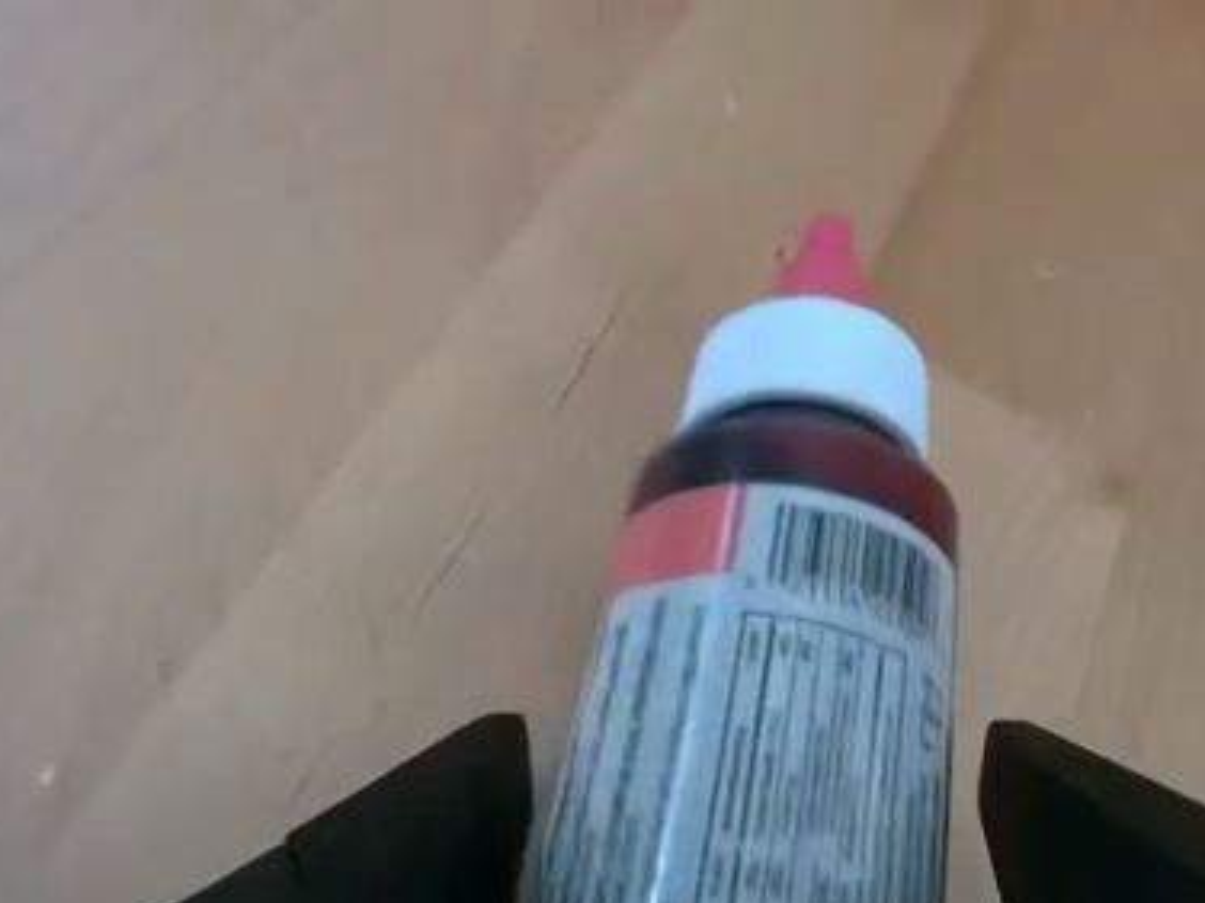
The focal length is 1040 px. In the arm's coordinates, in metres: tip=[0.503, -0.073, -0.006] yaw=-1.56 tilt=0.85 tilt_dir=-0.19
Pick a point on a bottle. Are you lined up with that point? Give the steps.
Bottle: pixel (748, 770)
Spot straight below the gripper: (749, 767)
Gap right in the picture ≈ -0.009 m
Gap up in the picture ≈ -0.010 m
Picture right, in the arm's axes = (cos(yaw), sin(yaw)) = (cos(-1.56), sin(-1.56)) = (0.011, -1.000)
Picture up, in the arm's axes = (-sin(yaw), cos(yaw)) = (1.000, 0.011)
Move = gap right · picture right + gap up · picture up = -0.009 · (0.011, -1.000) + (-0.010) · (1.000, 0.011) = (-0.010, 0.009) m
Goal = tip + move = (0.503, -0.073) + (-0.010, 0.009) = (0.493, -0.064) m
Distance to move = √((-0.010)² + 0.009²) = 0.013 m
Lined up (within 0.02 m)? 0.013 < 0.02, so yes
